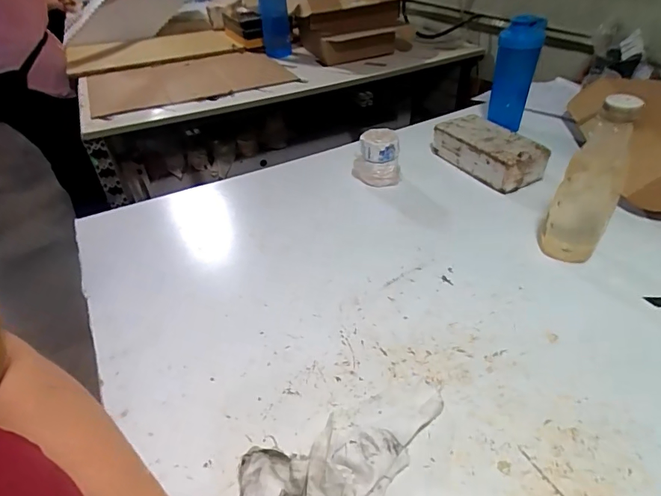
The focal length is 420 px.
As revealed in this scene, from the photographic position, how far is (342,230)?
727mm

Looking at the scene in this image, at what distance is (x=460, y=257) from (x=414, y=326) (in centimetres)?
16.4

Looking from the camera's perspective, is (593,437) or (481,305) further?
(481,305)

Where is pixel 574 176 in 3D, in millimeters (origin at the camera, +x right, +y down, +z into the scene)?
(314, -92, 540)

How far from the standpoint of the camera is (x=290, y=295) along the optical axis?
23.22 inches

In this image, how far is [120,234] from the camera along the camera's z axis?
0.75 m

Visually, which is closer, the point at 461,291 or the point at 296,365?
the point at 296,365

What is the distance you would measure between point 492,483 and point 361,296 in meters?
0.26

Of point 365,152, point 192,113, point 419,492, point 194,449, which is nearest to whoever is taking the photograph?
point 419,492

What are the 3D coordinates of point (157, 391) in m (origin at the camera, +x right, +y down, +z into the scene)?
(-0.194, 0.160, 0.470)

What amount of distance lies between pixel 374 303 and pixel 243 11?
212.7cm

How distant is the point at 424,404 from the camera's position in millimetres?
433

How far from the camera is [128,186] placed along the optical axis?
5.201 feet

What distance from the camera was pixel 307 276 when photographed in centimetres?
62.5

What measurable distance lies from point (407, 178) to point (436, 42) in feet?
3.41

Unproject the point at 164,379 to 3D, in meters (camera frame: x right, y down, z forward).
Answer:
(-0.192, 0.152, 0.484)

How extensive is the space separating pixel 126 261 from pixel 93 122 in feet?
2.58

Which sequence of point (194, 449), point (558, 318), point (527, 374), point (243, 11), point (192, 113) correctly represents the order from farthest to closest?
point (243, 11) > point (192, 113) > point (558, 318) > point (527, 374) > point (194, 449)

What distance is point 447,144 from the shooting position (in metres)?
0.84

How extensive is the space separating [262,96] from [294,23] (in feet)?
3.42

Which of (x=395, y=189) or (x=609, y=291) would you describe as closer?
(x=609, y=291)

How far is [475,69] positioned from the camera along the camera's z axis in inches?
61.38

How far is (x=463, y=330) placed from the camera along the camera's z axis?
51.8 centimetres
